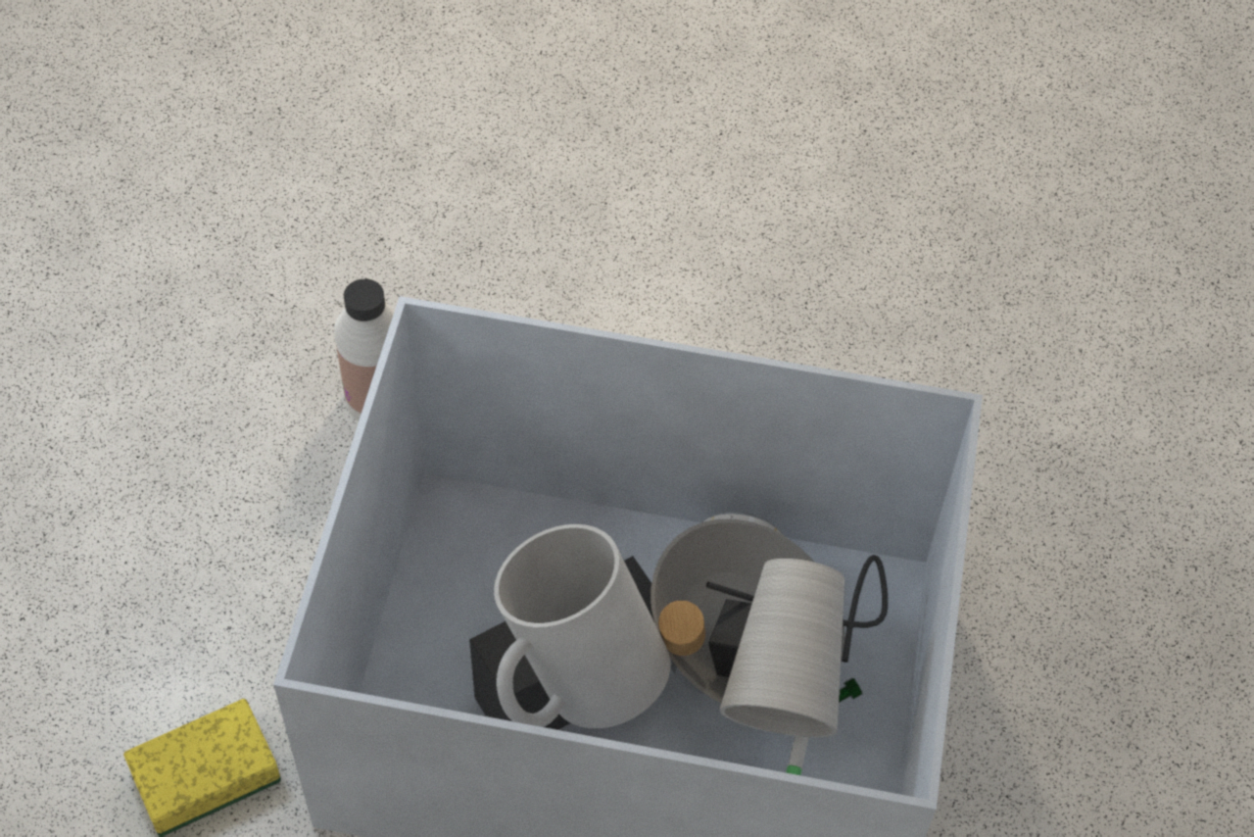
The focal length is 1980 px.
<question>Could you estimate how far the mug at (587,647) is from the camera?
[1] 260 cm
[2] 59 cm
[3] 28 cm
[4] 124 cm</question>
<answer>4</answer>
<question>For my depth test, please say which of the spot at (470,689) and the spot at (529,238) is the farther object.
[1] the spot at (529,238)
[2] the spot at (470,689)</question>
<answer>1</answer>
<question>How far off is the sponge at (202,766) from whoever took this picture?
[1] 270 cm
[2] 137 cm</question>
<answer>2</answer>
